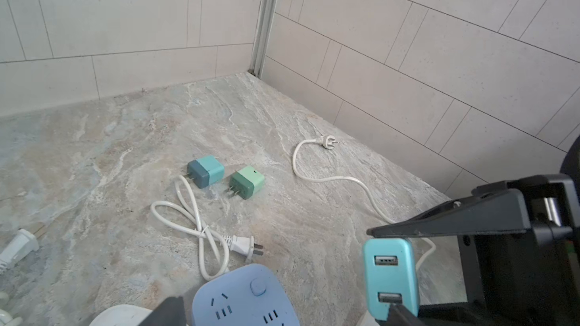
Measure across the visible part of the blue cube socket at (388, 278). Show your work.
Physical span ≈ 2.8 cm
Opposite edges: (364, 280), (416, 276)
Span in pixels = √((416 − 364)² + (280 − 276)²) = 52 px
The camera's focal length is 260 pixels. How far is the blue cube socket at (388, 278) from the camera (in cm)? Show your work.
Distance from the camera = focal length × physical span ÷ span in pixels = 260 × 2.8 ÷ 52 = 14.0 cm
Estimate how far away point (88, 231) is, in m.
0.328
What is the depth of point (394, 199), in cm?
53.9
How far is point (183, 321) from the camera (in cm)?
9.0
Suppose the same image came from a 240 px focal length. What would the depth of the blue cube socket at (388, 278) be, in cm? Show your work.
Distance from the camera = focal length × physical span ÷ span in pixels = 240 × 2.8 ÷ 52 = 12.9 cm
